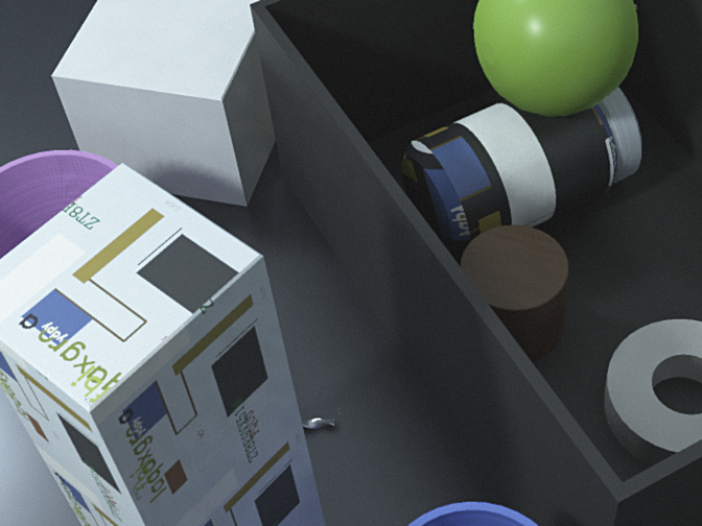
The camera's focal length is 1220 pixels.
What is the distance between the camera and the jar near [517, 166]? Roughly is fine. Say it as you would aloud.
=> Fifty-eight centimetres
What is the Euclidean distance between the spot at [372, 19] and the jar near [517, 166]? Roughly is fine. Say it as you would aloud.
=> Eleven centimetres
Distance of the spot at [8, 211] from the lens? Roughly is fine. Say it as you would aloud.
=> Fifty-eight centimetres
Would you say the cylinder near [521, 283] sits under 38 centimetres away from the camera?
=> No
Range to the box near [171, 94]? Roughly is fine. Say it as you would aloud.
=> Sixty centimetres
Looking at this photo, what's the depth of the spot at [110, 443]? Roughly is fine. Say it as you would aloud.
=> Thirty-six centimetres
